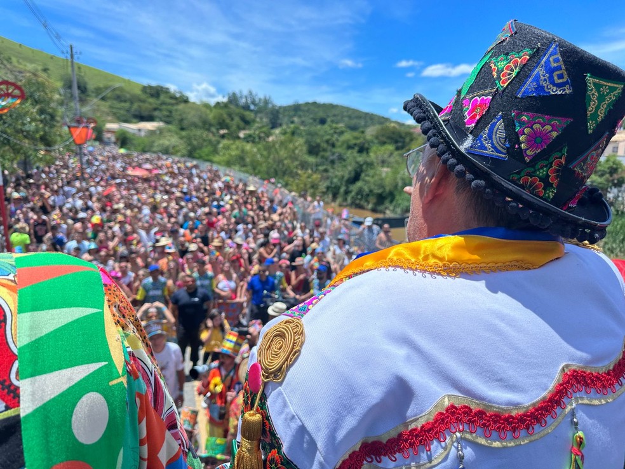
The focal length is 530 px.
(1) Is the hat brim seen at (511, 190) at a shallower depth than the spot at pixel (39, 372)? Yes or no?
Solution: No
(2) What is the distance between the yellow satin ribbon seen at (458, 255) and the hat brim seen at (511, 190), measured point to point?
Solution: 11.0 cm
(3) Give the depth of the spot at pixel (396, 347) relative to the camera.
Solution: 63.1 cm
